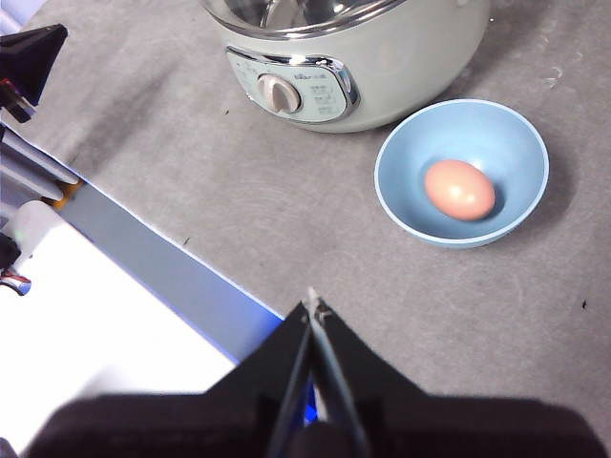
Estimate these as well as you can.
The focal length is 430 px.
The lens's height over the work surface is 347 millimeters.
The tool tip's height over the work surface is 221 millimeters.
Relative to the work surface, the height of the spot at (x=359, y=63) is 104 millimeters.
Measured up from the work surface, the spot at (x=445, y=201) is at 30 millimeters.
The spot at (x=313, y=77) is 104 millimeters above the work surface.
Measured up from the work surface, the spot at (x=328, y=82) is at 98 millimeters.
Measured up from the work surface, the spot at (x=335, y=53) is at 117 millimeters.
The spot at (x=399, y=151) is 43 millimeters above the work surface.
